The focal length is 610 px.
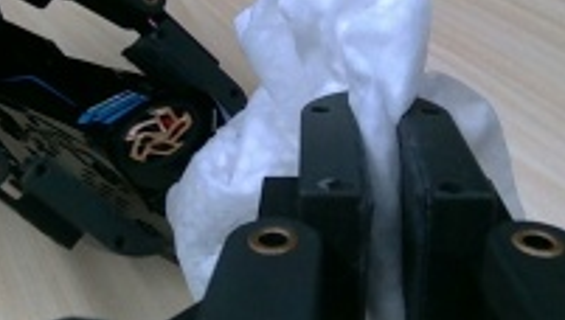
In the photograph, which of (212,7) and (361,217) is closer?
(361,217)

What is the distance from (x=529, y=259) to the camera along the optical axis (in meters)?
0.065

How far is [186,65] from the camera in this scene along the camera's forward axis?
0.171 m

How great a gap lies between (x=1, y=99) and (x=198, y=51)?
0.181ft

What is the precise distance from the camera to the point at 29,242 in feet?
0.724

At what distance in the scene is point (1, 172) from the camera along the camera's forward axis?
0.146m

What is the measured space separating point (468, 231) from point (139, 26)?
12.8 centimetres

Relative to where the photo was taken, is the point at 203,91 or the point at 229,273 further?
the point at 203,91

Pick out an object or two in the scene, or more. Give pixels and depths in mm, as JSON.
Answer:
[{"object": "wipe", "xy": [338, 29], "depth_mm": 109}]

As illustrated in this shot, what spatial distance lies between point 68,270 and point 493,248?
0.561ft

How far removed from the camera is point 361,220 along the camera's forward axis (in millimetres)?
75

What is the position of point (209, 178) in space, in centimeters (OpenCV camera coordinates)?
(-1.2, 0.3, 10.7)

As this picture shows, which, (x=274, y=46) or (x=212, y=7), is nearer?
(x=274, y=46)

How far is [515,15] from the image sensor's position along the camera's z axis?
24.2 centimetres

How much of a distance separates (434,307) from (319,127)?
0.030 metres

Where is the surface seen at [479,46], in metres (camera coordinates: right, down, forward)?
(0.078, -0.045, 0.236)

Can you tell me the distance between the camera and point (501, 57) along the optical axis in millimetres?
228

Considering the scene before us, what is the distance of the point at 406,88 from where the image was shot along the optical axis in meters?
0.099
